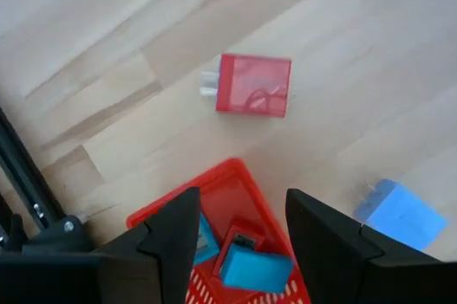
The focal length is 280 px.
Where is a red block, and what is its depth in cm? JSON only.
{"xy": [254, 75], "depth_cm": 21.9}
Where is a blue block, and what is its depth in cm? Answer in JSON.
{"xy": [393, 211], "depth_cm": 24.2}
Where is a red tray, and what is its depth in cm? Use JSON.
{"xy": [233, 203], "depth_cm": 28.1}
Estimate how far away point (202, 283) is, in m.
0.283
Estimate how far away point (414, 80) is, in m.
0.258
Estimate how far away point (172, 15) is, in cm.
27.5
